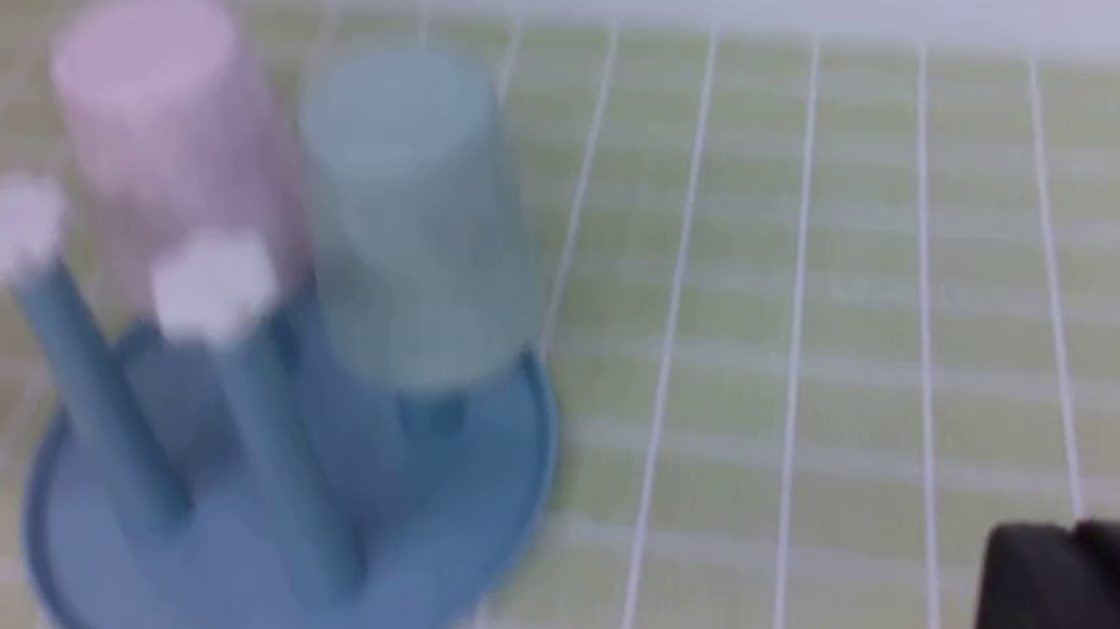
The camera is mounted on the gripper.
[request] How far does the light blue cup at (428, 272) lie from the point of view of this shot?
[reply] Approximately 37.1 centimeters.
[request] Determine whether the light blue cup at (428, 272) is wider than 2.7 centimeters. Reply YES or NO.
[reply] YES
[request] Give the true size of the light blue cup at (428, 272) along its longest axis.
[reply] Maybe 11.1 centimeters.
